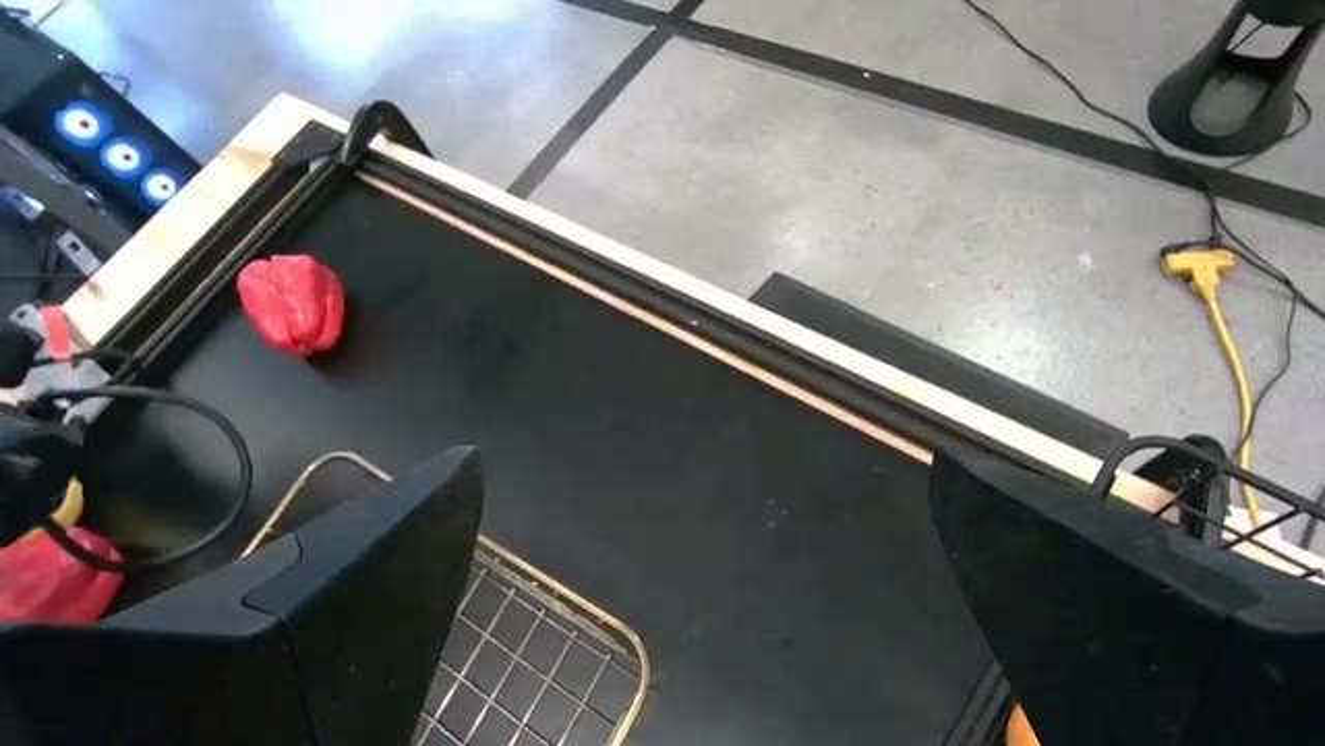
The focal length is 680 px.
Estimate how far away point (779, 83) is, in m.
1.685
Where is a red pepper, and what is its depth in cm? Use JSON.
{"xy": [290, 305], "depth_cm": 51.8}
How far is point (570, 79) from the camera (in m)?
1.871
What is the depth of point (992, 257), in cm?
135.2
